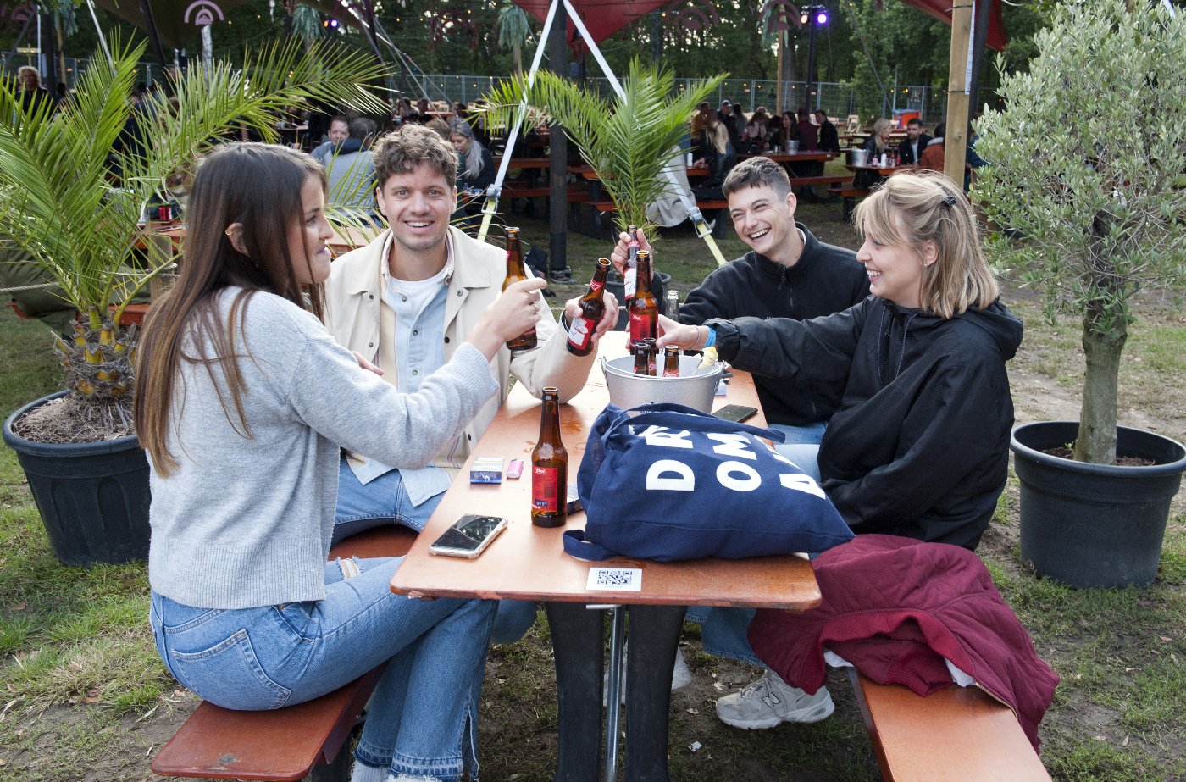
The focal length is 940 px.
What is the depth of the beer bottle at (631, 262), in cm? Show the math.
Edge pixels: (631, 225), (627, 310)
True size ≈ 26.8 cm
Apparent size = √((631 − 627)² + (310 − 225)²) = 85 px
Depth = focal length × true size ÷ apparent size = 940 × 26.8 ÷ 85 = 296.4 cm
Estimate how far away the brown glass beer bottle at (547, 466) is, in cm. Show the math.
Edge pixels: (549, 387), (549, 527)
True size ≈ 28.9 cm
Apparent size = 527 − 387 = 140 px
Depth = focal length × true size ÷ apparent size = 940 × 28.9 ÷ 140 = 194.0 cm
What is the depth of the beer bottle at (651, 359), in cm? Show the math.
Edge pixels: (649, 338), (654, 376)
True size ≈ 10.0 cm
Apparent size = √((654 − 649)² + (376 − 338)²) = 38 px
Depth = focal length × true size ÷ apparent size = 940 × 10.0 ÷ 38 = 247.4 cm
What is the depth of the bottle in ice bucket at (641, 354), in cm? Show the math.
Edge pixels: (643, 339), (643, 374)
True size ≈ 9.1 cm
Apparent size = 374 − 339 = 35 px
Depth = focal length × true size ÷ apparent size = 940 × 9.1 ÷ 35 = 244.4 cm
